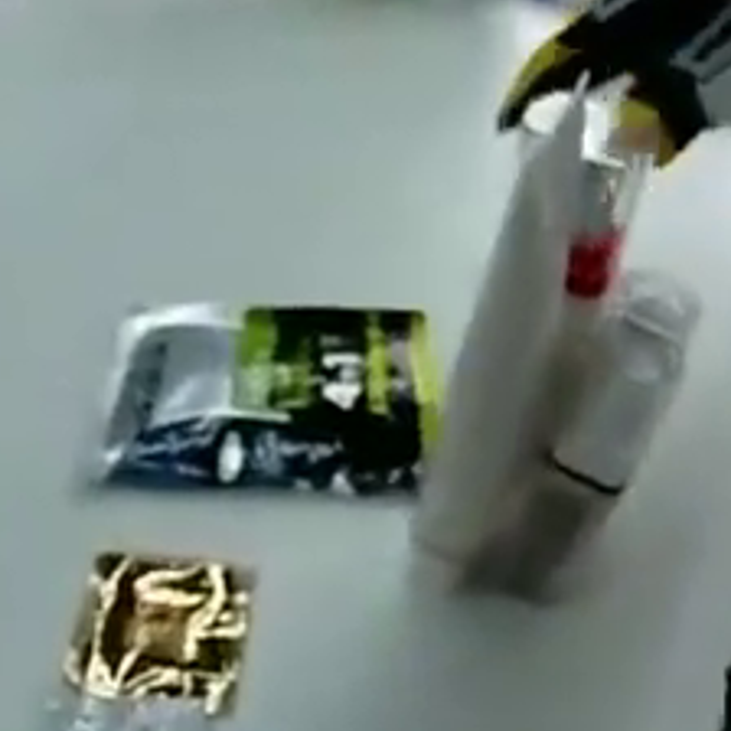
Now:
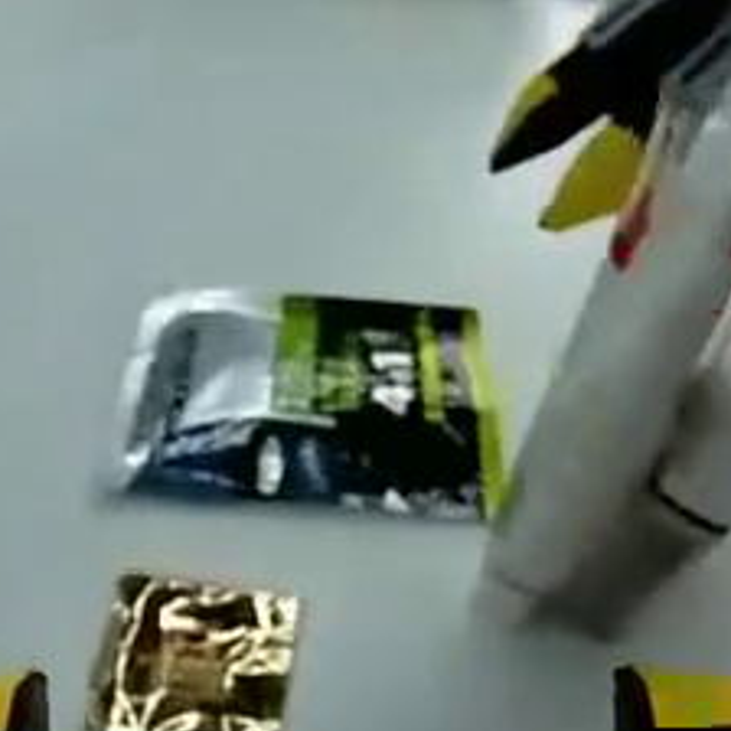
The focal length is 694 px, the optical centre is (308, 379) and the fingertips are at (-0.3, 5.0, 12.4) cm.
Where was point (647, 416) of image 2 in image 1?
[538, 391]
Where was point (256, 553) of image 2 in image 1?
[217, 532]
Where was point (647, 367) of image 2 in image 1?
[535, 348]
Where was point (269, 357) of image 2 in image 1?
[231, 362]
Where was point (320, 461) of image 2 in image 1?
[276, 451]
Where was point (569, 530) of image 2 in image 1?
[473, 497]
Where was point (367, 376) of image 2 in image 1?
[318, 376]
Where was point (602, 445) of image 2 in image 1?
[496, 419]
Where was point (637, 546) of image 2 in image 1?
[538, 509]
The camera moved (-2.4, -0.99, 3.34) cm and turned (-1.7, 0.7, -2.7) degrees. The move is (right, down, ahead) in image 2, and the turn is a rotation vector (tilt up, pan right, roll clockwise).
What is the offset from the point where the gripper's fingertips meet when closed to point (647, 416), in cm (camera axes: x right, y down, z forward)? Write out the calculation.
Match in image 1: (538, 391)
Lens distortion: too large to triangulate
Depth ≈ 14.3 cm
Right of the camera ≈ 7.6 cm
Down from the camera ≈ 0.8 cm
From the fingertips = (right, down, depth) - fingertips = (7.6, 0.8, 14.3) - (-0.3, 5.0, 12.4) = (7.9, -4.2, 1.9) cm
Between the fingers? no
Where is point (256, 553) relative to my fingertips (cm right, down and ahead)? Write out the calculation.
Match in image 1: (217, 532)
Lens distortion: small
With the camera's turn undone = (217, 532) rotated by (1.7, -0.7, 2.7) degrees = (202, 506)
Disparity in x = 202 - 256 = -54 px
Pixels from centre = 202 - 308 = -106 px
Depth = (focal length × move right - pixels from centre × move ahead) / disparity = (694 × (-2.4) - (-106) × 3.34) / (-54) = (-1665.6 - (-354.04)) / (-54) = -1311.56 / (-54) = 24.3 cm
Right of the camera = (x - centre x) × depth / focal length = (256 - 308) × 24.3 / 694 = -1.8 cm
Down from the camera = (y - centre y) × depth / focal length = (553 - 379) × 24.3 / 694 = 6.1 cm
From the fingertips = (right, down, depth) - fingertips = (-1.8, 6.1, 24.3) - (-0.3, 5.0, 12.4) = (-1.5, 1.1, 11.9) cm
Between the fingers? no
